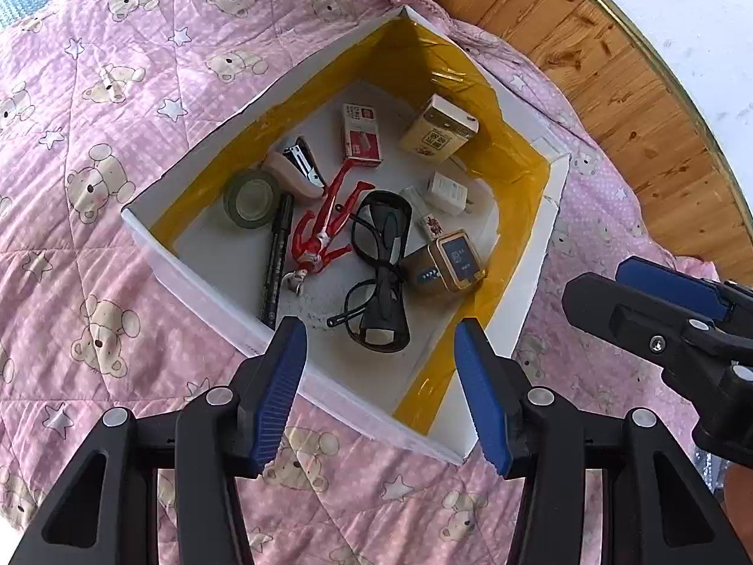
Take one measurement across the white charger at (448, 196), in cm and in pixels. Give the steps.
Actual size: about 4.7 cm
Edge pixels: (426, 185), (466, 205)
Size in pixels = sqrt((466 - 426)^2 + (205 - 185)^2) = 45 px
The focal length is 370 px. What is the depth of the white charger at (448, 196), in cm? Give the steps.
Distance from the camera = focal length * actual size / size in pixels = 370 * 4.7 / 45 = 38.6 cm
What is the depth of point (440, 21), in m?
0.474
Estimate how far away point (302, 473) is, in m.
0.235
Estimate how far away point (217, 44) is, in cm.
34.5
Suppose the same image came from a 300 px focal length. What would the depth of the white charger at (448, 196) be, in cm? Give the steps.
Distance from the camera = focal length * actual size / size in pixels = 300 * 4.7 / 45 = 31.3 cm
